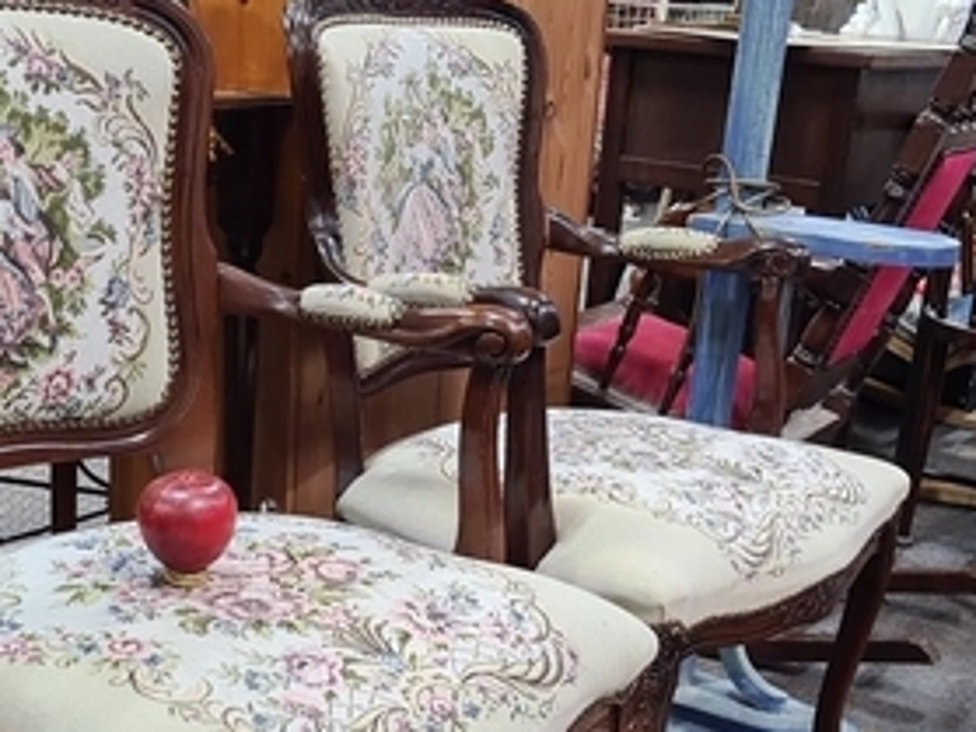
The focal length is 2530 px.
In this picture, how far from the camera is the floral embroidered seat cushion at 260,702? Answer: 1.75 m
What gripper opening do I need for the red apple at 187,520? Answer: 0.08 m
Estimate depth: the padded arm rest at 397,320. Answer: 2.09 m
